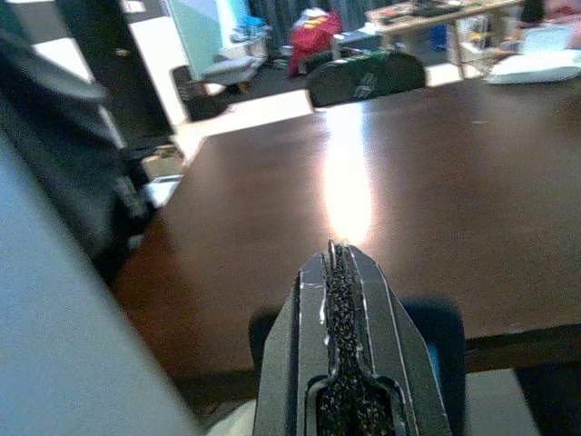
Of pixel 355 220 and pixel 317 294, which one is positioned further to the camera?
pixel 355 220

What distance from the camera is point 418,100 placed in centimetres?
81.2

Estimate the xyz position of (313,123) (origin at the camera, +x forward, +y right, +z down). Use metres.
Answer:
(0.827, 0.045, -0.207)

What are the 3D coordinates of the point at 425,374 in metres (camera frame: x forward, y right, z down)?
(0.063, 0.022, 0.027)

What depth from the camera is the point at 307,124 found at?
2.707 feet

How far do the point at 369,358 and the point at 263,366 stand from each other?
0.063ft

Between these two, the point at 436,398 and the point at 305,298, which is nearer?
the point at 436,398

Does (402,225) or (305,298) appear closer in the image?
(305,298)

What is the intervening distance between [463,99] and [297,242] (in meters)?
0.531

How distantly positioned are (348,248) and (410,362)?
38 mm

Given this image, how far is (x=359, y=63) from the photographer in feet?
3.699

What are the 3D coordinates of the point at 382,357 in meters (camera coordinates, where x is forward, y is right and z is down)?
(0.065, 0.016, 0.025)

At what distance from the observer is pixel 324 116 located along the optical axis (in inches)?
33.23

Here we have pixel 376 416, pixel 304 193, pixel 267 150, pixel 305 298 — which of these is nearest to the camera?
pixel 376 416

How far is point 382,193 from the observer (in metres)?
0.496

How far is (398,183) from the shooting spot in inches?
19.92

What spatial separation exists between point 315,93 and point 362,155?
2.291 feet

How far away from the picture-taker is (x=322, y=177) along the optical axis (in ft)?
1.904

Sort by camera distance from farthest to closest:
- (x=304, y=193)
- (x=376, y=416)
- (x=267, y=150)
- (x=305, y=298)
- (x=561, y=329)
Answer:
(x=267, y=150) → (x=304, y=193) → (x=561, y=329) → (x=305, y=298) → (x=376, y=416)

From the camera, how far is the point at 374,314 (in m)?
0.074

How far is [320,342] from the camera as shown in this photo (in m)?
0.069

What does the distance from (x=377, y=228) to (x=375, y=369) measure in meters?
0.378
